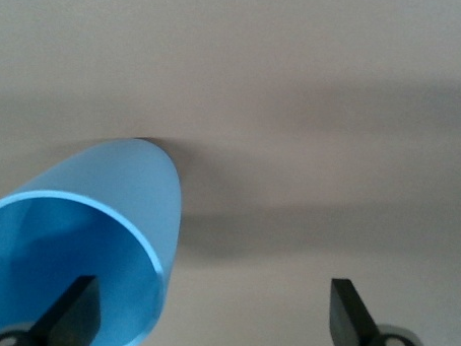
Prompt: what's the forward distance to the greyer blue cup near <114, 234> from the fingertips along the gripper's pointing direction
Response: ~2.6 inches

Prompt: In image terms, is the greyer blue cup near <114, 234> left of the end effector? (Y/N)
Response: Y

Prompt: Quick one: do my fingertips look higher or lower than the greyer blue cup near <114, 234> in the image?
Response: lower

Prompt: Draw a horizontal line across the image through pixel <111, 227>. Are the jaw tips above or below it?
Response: below

